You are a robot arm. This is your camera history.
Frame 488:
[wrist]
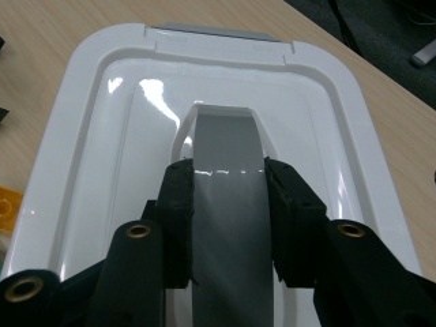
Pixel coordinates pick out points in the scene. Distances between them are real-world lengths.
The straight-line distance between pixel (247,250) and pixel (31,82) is 0.308 metres.
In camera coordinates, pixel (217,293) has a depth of 0.087 metres.
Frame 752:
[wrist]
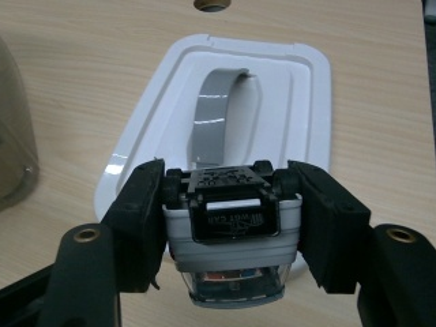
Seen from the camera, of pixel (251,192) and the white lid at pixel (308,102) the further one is the white lid at pixel (308,102).
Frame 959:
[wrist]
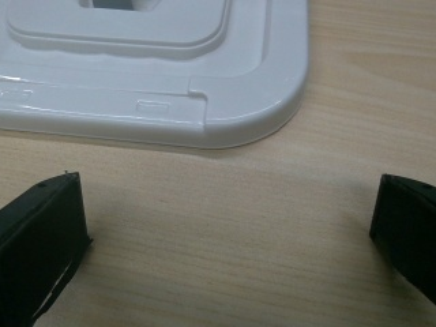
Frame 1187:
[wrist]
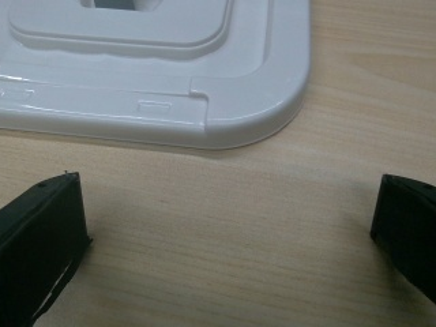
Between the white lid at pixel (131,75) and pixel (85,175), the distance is 0.042 metres.
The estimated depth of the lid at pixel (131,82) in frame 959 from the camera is 0.112 metres.
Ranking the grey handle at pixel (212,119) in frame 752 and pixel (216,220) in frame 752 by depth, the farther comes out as the grey handle at pixel (212,119) in frame 752.
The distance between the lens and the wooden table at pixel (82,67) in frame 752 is 0.320 metres.
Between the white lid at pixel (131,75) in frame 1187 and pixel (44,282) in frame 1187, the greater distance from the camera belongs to the white lid at pixel (131,75) in frame 1187.
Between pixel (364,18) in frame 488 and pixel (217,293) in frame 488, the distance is 1.811 metres.
